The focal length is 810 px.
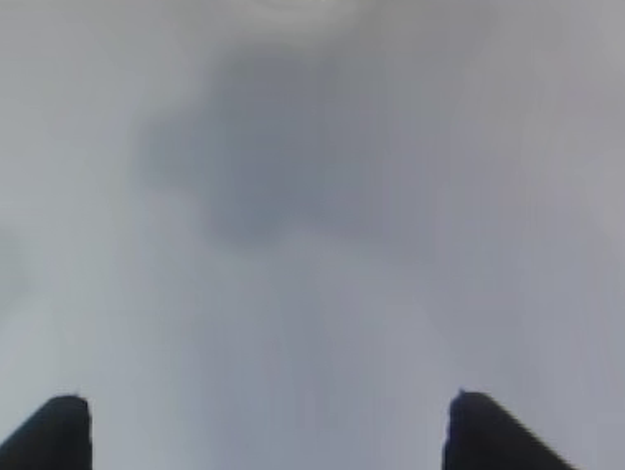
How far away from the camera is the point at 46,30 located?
0.23 metres

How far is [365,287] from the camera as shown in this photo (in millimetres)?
250

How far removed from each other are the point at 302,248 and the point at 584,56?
11.3 cm

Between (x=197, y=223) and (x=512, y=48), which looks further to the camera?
(x=512, y=48)

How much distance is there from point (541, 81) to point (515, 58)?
11 millimetres

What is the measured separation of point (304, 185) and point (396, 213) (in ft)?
0.10

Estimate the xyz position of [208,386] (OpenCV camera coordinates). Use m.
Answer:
(-0.031, 0.045, 0.236)

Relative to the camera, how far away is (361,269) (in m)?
0.25

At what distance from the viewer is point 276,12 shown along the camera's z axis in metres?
0.25

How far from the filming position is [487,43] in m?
0.27

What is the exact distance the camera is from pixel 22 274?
22.5cm

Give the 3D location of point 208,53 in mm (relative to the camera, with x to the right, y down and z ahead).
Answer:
(-31, -54, 242)

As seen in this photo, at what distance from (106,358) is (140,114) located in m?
0.07

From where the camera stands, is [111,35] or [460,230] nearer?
[111,35]

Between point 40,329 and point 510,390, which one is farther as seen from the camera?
point 510,390

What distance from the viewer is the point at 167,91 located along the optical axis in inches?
9.40

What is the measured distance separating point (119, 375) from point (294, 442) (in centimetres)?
5.6

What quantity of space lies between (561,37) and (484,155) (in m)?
0.05

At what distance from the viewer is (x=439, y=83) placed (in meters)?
0.26

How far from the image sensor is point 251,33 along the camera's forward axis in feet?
0.81

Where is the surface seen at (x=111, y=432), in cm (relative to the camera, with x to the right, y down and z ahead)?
(-5.7, 5.7, 22.9)
